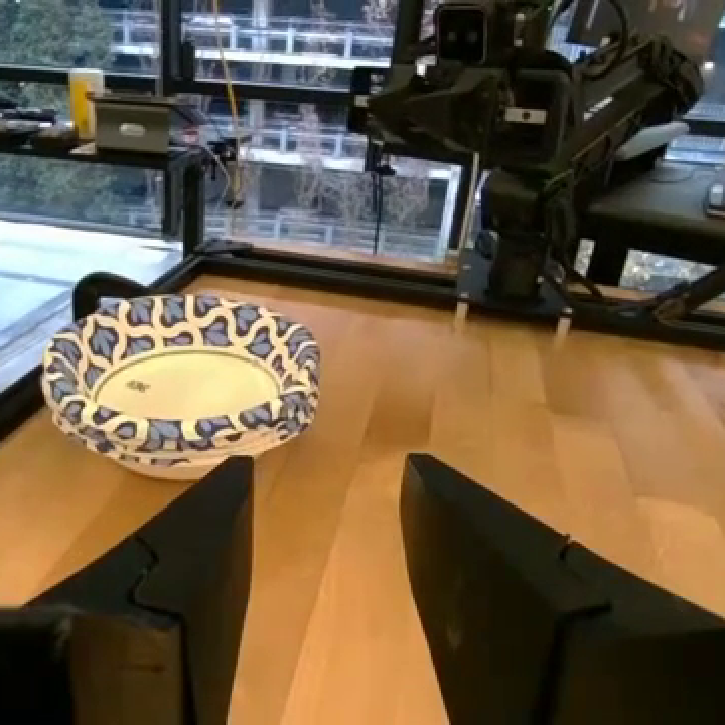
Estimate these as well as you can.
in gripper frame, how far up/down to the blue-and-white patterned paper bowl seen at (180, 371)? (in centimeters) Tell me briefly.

Shift 11.8 cm down.

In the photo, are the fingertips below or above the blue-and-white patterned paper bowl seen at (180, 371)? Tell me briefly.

The fingertips appear below the blue-and-white patterned paper bowl seen at (180, 371) in the photo.

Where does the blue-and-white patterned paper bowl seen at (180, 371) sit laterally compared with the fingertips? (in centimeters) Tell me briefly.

8.1 cm to the left or so.

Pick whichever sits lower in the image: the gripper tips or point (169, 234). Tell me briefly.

The gripper tips are lower in the image.

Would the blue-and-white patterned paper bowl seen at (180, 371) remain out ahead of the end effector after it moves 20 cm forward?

yep

